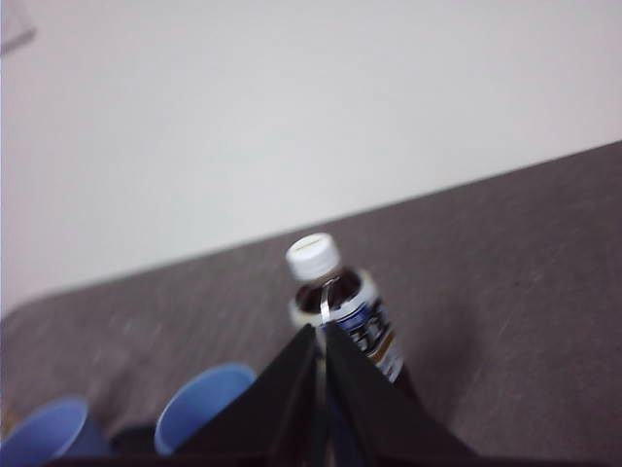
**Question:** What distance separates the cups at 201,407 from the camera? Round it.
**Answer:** 38 centimeters.

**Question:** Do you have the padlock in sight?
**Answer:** No.

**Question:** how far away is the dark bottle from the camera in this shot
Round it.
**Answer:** 28 centimeters.

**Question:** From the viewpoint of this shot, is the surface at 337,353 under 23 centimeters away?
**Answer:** Yes.

